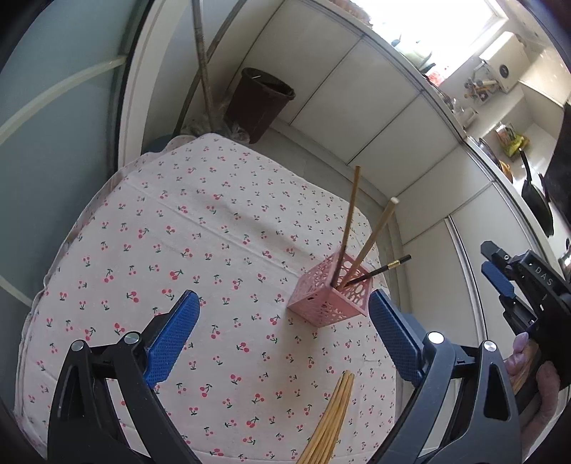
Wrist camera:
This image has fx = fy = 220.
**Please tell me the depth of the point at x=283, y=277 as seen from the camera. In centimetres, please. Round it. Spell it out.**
Thirty-five centimetres

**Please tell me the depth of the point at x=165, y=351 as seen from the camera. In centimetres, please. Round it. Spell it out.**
Seven centimetres

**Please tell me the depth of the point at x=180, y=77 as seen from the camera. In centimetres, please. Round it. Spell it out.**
Forty-seven centimetres

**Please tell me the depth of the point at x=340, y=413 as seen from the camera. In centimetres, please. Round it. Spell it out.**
Twenty-five centimetres

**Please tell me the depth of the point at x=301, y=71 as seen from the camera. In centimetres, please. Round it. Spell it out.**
Eighty-five centimetres

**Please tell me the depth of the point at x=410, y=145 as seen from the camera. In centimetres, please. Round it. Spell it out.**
One hundred two centimetres

